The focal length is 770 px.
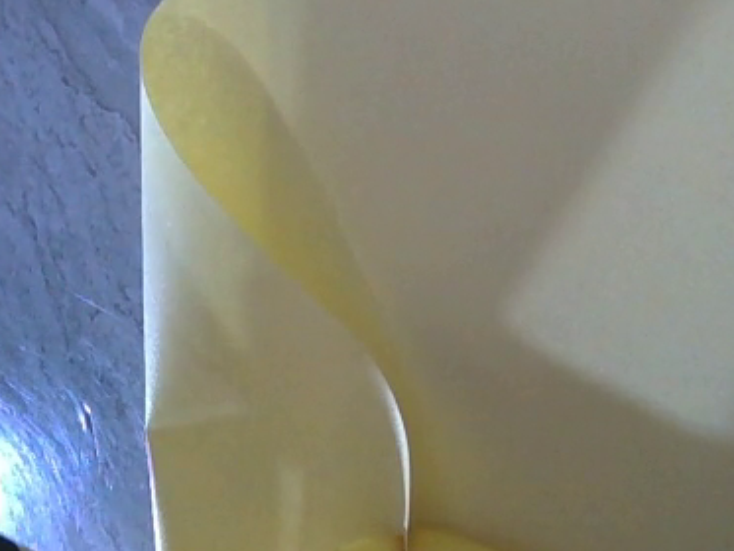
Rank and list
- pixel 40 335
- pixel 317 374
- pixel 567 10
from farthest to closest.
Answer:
1. pixel 40 335
2. pixel 317 374
3. pixel 567 10

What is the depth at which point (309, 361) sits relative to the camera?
0.10 meters

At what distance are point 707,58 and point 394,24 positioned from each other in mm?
33

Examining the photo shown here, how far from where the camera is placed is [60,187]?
0.406 ft

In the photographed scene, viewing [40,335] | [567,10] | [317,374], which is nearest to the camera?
[567,10]

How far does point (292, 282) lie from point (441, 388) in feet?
0.08

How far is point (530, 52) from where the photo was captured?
0.08 m

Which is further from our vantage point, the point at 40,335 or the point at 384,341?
the point at 40,335

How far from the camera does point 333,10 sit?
0.09 meters

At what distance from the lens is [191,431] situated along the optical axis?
108 millimetres

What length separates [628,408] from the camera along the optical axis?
76 mm

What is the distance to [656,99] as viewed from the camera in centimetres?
7.0

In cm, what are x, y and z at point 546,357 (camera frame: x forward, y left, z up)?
(8.0, -1.9, -0.9)

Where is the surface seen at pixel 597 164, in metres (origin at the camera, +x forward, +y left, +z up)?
(0.074, -0.023, 0.011)

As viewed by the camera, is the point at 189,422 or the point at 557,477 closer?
the point at 557,477

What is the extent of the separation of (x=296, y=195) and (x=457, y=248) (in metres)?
0.02

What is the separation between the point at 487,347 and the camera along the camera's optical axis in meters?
0.08

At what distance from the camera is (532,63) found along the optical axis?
0.251ft

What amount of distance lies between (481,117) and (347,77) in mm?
18

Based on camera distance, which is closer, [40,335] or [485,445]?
[485,445]

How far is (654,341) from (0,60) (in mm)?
111

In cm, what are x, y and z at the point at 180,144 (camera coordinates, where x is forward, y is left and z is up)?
(10.3, 2.5, 1.7)
